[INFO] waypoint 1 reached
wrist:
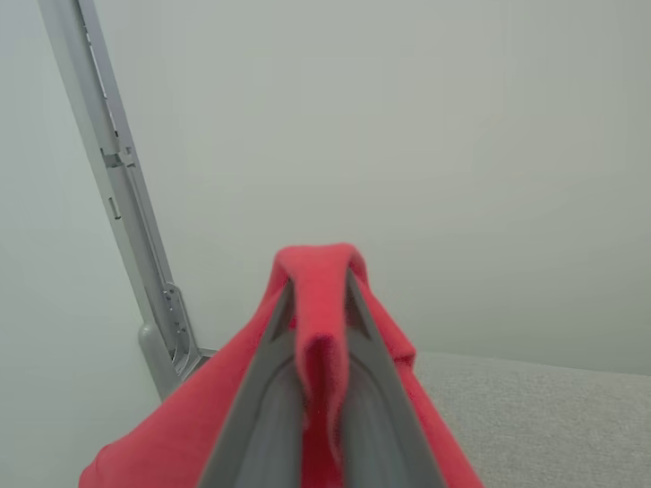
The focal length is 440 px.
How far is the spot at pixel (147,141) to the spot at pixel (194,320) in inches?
It's about 14.5 inches.
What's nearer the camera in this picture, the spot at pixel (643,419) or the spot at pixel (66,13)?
Going with the spot at pixel (643,419).
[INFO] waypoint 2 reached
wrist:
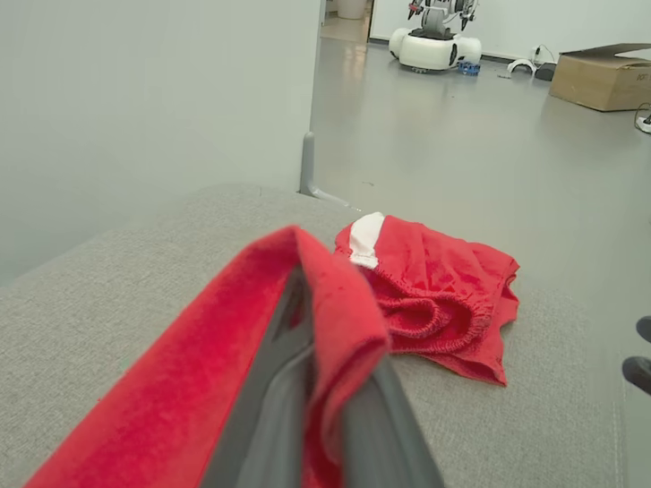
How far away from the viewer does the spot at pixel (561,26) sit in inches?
About 161.9 inches.
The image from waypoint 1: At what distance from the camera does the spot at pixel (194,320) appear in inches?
The depth is 34.6 inches.
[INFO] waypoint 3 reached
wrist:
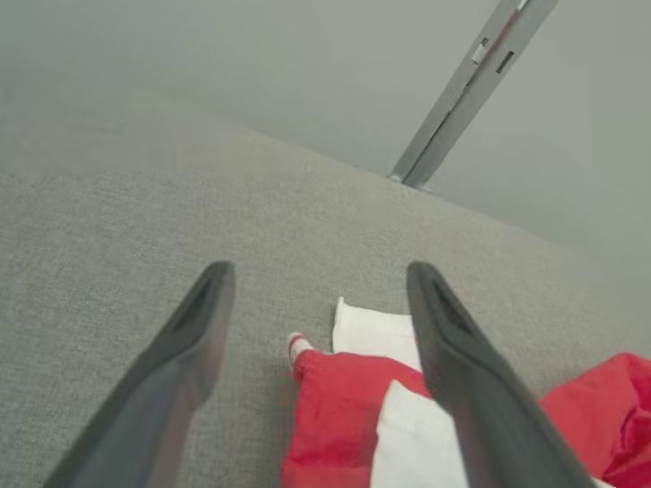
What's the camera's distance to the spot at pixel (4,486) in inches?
I'd estimate 5.9 inches.
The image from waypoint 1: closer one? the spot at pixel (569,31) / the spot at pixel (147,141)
The spot at pixel (569,31) is closer to the camera.
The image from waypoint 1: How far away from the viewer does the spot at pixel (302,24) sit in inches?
Depth: 22.3 inches.
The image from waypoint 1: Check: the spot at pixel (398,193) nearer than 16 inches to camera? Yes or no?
No
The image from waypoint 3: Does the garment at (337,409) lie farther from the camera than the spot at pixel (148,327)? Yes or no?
No
